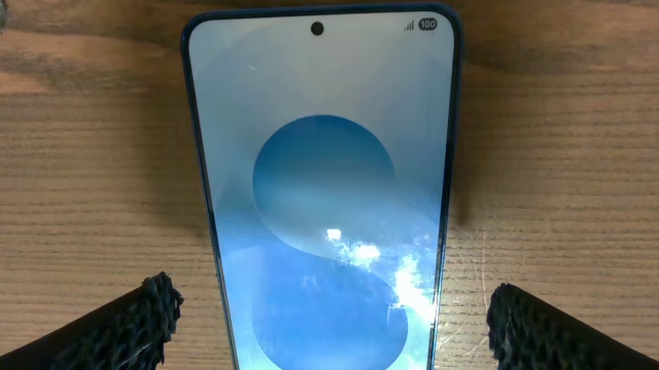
[request] In this image, how far are the gripper's fingertips from the phone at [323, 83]? I need it in inches. Tell me briefly.
[reply] About 2.4 inches from the phone.
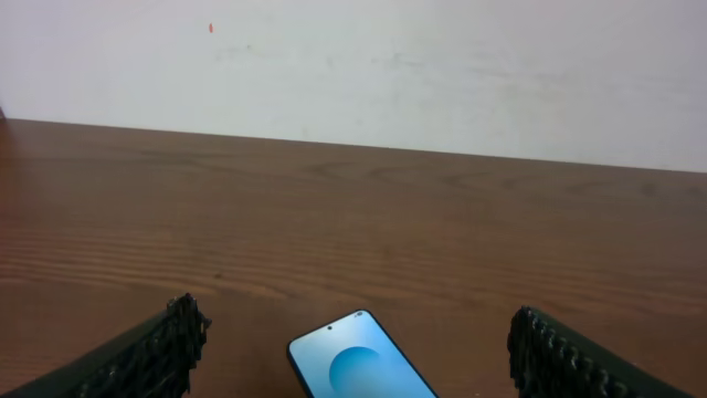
[request] In this image, how far are the gripper's fingertips from the phone? I need it in inches. Tell me briefly.
[reply] About 7.2 inches from the phone.
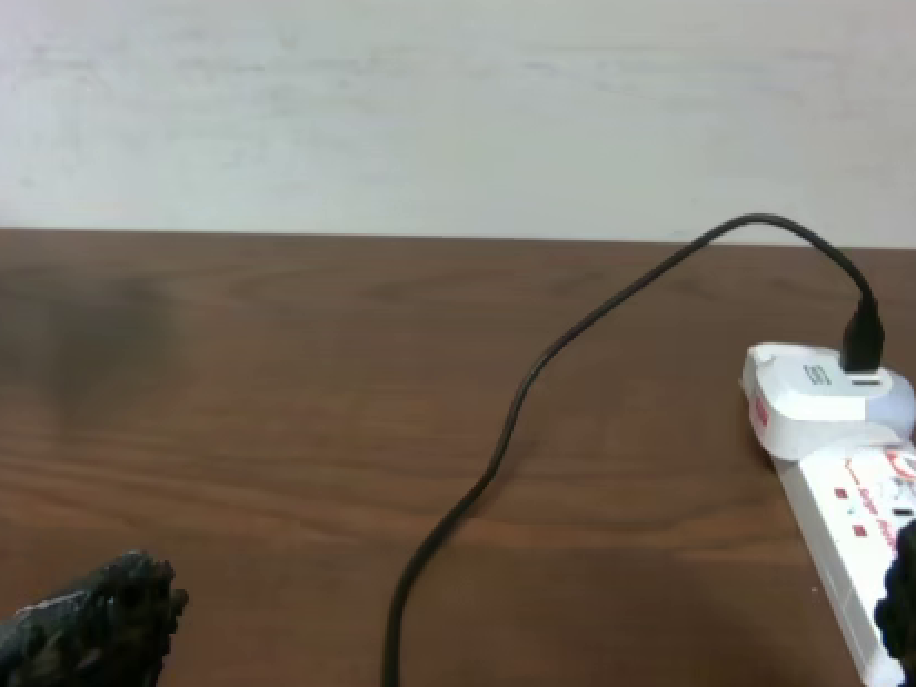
[request] In this image, how far are the gripper's fingertips from the white adapter at [832, 416]? I need it in inches. Tell me briefly.
[reply] About 10.8 inches from the white adapter at [832, 416].
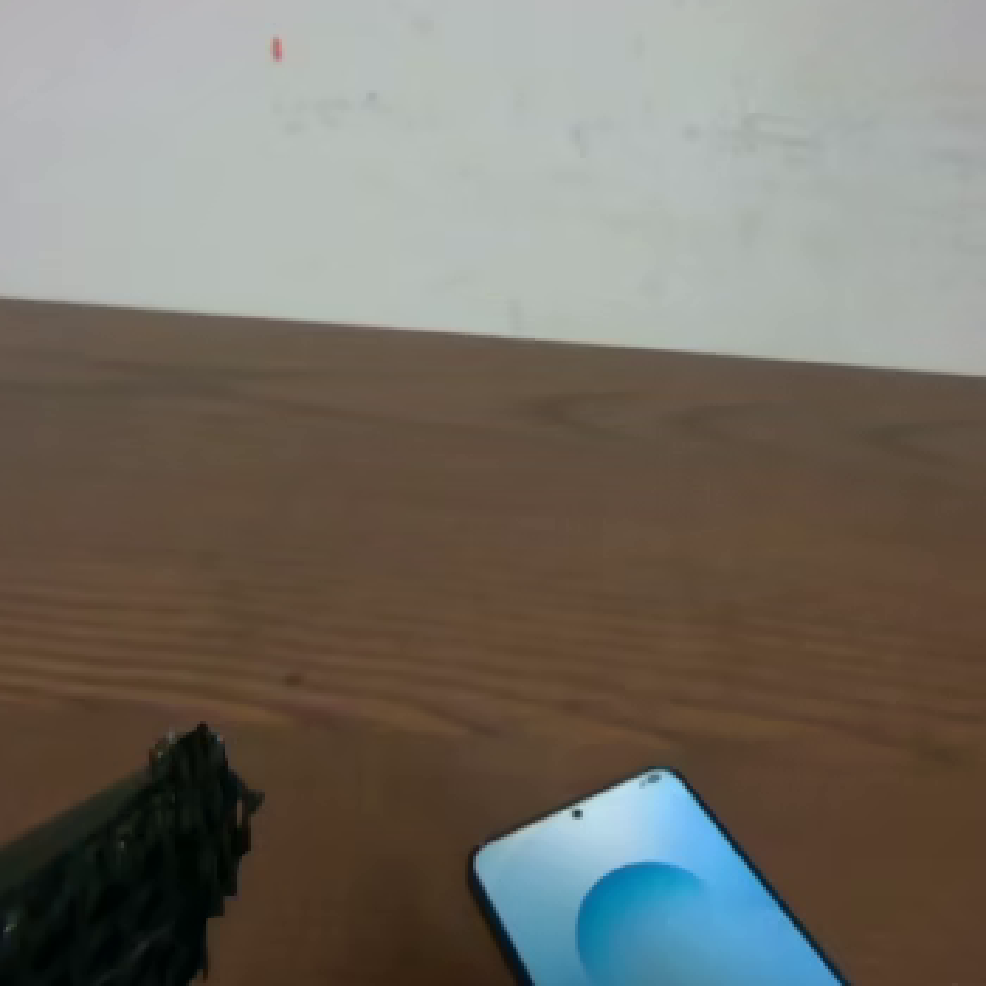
[request] In this image, how far are the gripper's fingertips from the phone? I need it in inches. Tell me briefly.
[reply] About 7.2 inches from the phone.
